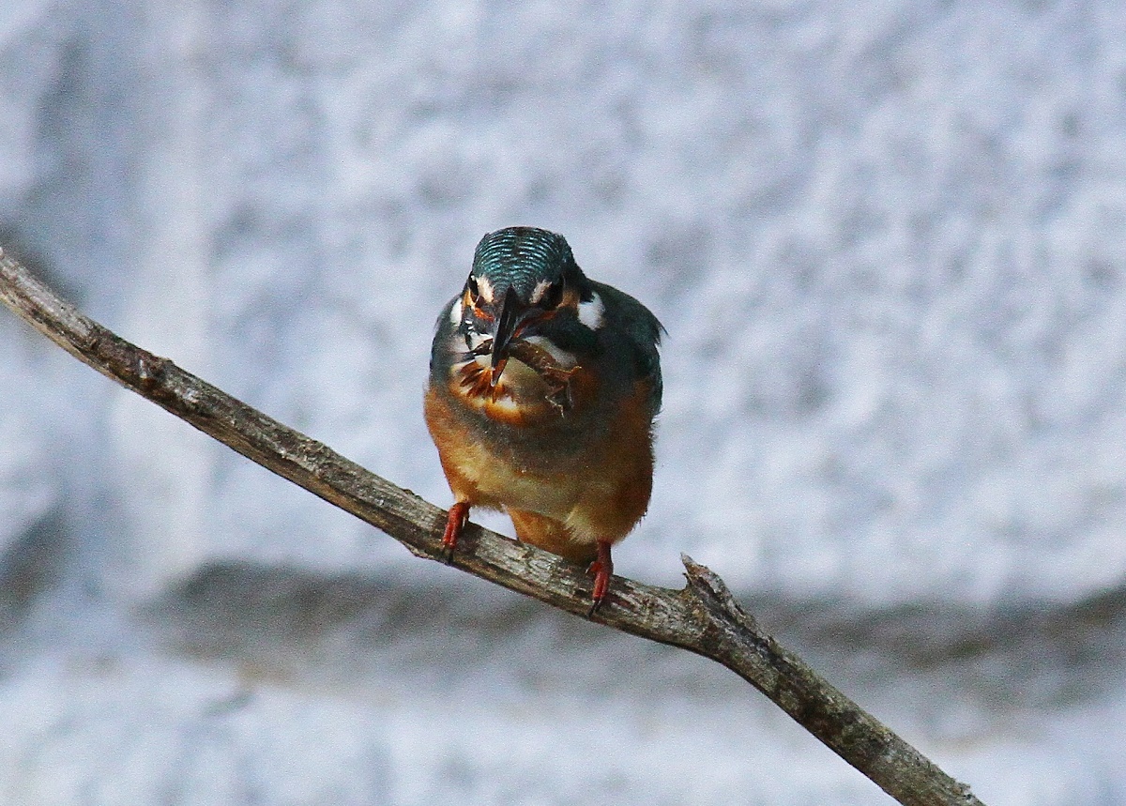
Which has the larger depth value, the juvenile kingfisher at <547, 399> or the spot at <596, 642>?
The spot at <596, 642>.
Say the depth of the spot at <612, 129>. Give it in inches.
Around 19.3 in.
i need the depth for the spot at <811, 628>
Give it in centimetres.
Around 47.1 cm.
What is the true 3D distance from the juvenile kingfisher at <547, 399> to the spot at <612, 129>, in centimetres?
Around 10.6 cm.
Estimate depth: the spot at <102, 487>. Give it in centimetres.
Around 45.1 cm.
